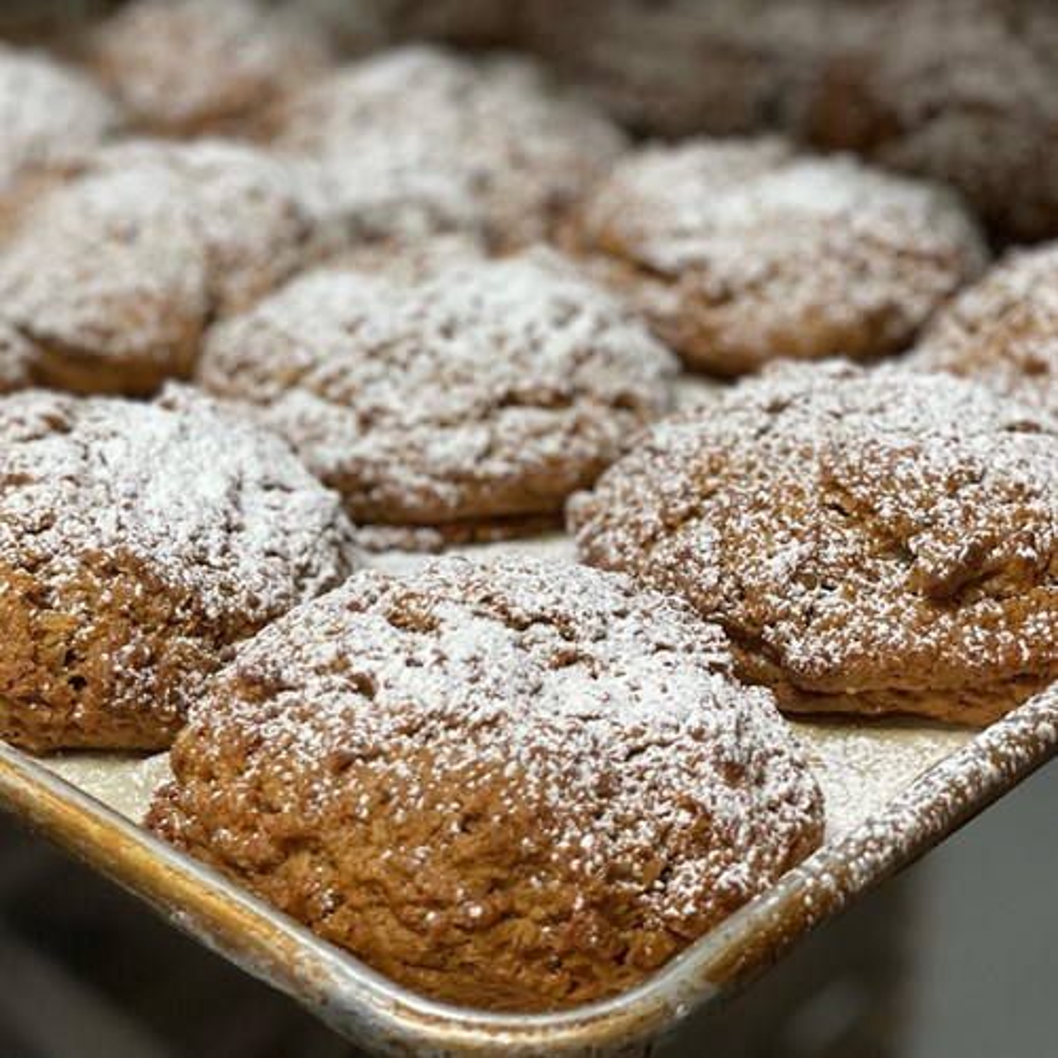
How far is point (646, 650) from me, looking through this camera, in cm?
Roughly 40.5cm

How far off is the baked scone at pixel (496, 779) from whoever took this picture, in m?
Roughly 0.373m

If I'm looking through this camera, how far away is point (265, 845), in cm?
Roughly 38.1cm

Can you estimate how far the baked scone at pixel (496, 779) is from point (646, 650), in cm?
Roughly 4.4cm

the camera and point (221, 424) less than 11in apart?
No

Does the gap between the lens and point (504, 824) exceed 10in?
Yes

